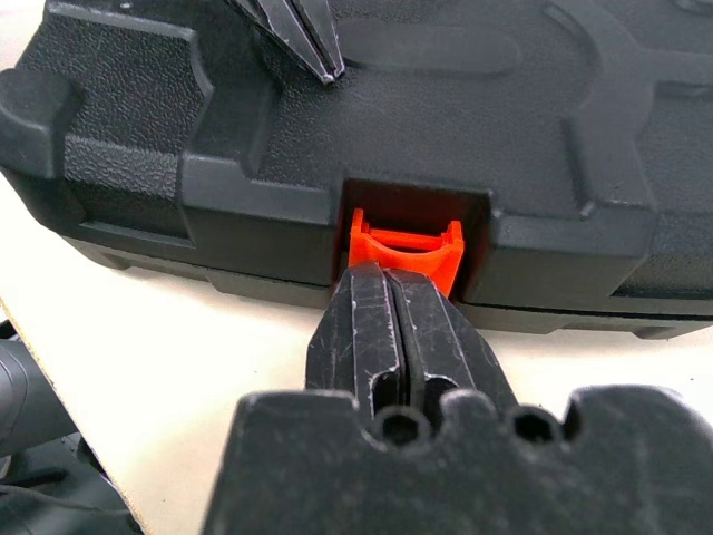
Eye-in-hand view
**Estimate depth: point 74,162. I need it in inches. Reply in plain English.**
Somewhere near 4.1 in.

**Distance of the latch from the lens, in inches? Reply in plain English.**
Looks like 3.9 in.

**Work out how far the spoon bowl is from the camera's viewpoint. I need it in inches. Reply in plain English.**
I'd need a view that shows the spoon bowl, and this one doesn't.

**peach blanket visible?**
No

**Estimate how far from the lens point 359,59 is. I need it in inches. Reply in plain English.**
Close to 4.8 in.

